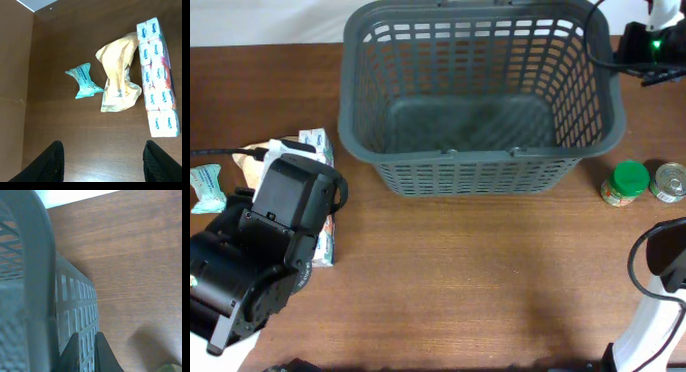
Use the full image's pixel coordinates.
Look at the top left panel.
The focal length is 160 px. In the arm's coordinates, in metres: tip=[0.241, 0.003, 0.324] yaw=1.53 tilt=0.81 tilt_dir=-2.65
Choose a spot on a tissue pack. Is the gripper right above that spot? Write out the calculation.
Tissue pack: pixel (158, 76)
Spot straight below the gripper: (172, 134)
Gap right in the picture: about -0.020 m
Gap up in the picture: about 0.122 m
Picture right, in the arm's axes = (cos(yaw), sin(yaw)) = (cos(1.53), sin(1.53)) = (0.041, 0.999)
Picture up, in the arm's axes = (-sin(yaw), cos(yaw)) = (-0.999, 0.041)
Move = gap right * picture right + gap up * picture up = -0.020 * (0.041, 0.999) + 0.122 * (-0.999, 0.041) = (-0.123, -0.015) m
New position = tip + move = (0.241, 0.003) + (-0.123, -0.015) = (0.118, -0.012) m
Distance to move = sqrt((-0.123)^2 + (-0.015)^2) = 0.124 m
Lined up (within 0.02 m)? 0.124 >= 0.02, so no
